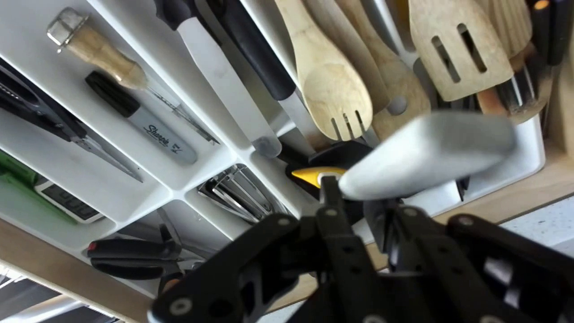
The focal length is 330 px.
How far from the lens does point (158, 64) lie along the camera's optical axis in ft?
0.949

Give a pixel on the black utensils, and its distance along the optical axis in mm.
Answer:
(343, 154), 366 mm

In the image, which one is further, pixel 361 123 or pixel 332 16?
pixel 361 123

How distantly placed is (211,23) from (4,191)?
0.330 meters

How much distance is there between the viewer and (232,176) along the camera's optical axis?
41.0 cm

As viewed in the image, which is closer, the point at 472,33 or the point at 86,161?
the point at 472,33

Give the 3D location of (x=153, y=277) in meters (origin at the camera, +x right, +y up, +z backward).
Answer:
(-0.190, -0.160, -0.461)

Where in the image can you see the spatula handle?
[426, 154]

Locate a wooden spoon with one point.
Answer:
[334,85]

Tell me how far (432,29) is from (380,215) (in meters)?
0.204

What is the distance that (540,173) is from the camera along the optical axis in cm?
38.0

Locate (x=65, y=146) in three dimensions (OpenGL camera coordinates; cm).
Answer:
(-25.7, 1.9, -37.7)

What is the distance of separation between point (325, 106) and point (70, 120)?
25.9 centimetres

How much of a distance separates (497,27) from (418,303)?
26.8 cm

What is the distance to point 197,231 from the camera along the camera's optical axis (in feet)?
1.548

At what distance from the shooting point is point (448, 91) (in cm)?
30.5

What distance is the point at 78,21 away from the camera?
0.274 meters

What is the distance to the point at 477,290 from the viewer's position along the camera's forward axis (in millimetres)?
78

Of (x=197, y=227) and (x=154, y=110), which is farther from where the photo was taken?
(x=197, y=227)

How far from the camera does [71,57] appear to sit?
1.017 feet
